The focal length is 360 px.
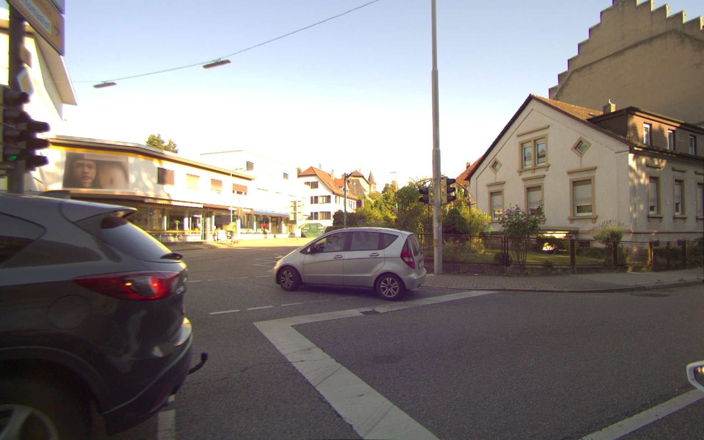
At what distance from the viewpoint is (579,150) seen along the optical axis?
68.7ft

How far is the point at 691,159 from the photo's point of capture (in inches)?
865

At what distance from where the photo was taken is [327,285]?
845 centimetres

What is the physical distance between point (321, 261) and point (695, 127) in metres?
27.4

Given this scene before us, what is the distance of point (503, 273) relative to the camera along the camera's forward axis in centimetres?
1181

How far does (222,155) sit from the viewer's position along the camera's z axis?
42.9 m

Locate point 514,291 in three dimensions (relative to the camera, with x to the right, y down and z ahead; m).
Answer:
(4.27, 1.75, 9.61)

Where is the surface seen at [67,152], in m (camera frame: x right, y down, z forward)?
(-19.91, -4.69, 25.03)

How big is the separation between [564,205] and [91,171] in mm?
31642

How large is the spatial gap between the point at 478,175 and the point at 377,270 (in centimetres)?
2187

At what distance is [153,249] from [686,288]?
535 inches

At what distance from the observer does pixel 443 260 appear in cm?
1219

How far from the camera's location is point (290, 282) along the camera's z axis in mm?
8844

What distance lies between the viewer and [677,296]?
8.99 metres

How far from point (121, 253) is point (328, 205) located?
220 feet

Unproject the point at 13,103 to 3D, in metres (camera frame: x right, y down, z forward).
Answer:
(-4.98, -1.67, 5.27)

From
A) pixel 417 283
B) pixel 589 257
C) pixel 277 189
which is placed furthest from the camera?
pixel 277 189

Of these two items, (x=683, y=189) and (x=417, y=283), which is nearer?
(x=417, y=283)

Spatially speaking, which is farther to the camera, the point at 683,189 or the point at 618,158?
the point at 683,189

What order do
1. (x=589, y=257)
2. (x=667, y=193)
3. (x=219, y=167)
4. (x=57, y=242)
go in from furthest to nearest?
(x=219, y=167), (x=667, y=193), (x=589, y=257), (x=57, y=242)

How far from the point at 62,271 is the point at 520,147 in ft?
86.5

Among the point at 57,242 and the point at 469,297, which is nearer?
the point at 57,242

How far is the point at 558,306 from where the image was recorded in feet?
24.7
